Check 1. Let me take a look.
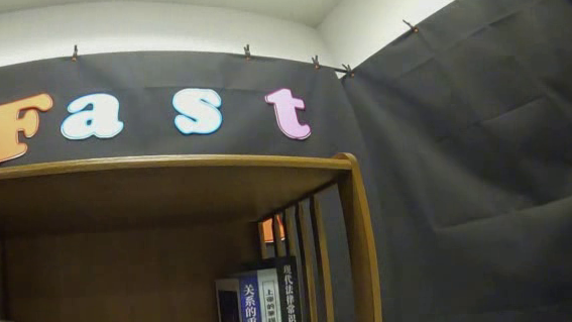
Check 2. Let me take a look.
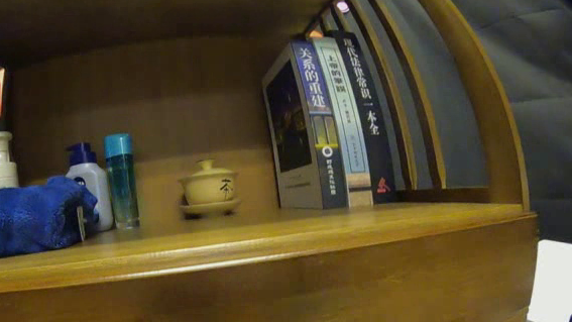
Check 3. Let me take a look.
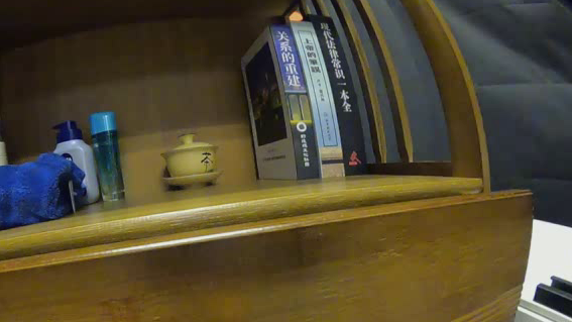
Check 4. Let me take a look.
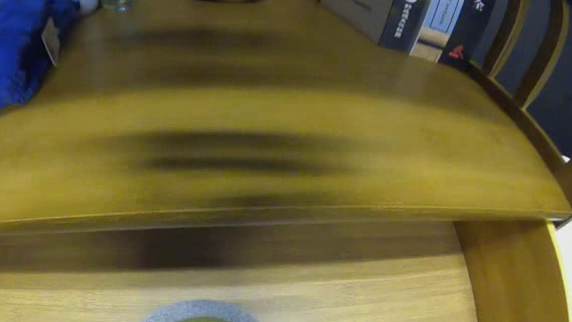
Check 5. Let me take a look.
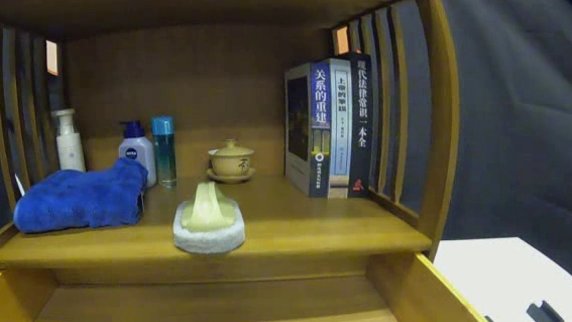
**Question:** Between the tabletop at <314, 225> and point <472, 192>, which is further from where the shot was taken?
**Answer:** point <472, 192>

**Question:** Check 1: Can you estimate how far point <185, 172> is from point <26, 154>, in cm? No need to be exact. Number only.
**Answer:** 91

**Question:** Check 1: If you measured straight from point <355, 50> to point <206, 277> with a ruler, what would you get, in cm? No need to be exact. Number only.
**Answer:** 178

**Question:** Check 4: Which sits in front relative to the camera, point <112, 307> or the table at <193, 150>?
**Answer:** table at <193, 150>

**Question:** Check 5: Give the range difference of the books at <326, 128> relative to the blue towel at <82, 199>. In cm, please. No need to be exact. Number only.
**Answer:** 15

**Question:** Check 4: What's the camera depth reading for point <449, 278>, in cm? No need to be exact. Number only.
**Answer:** 23

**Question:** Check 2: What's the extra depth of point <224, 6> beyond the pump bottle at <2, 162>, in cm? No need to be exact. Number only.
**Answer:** 15

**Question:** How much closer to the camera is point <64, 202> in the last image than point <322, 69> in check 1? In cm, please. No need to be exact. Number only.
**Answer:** 137

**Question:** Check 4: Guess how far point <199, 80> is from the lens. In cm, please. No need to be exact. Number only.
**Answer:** 17

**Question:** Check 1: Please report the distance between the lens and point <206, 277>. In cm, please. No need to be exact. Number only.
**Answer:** 60

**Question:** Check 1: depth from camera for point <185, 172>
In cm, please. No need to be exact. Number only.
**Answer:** 34

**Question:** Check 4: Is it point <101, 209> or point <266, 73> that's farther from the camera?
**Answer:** point <266, 73>

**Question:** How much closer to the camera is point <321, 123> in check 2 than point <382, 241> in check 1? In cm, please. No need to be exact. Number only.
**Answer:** 94

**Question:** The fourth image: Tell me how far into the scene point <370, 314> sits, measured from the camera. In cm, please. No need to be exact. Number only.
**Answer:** 20

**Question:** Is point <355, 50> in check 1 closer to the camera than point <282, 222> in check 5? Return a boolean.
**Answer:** false

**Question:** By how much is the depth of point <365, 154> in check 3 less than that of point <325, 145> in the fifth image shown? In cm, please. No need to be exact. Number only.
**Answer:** 8

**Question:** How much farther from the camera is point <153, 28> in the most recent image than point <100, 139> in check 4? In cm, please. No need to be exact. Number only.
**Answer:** 45

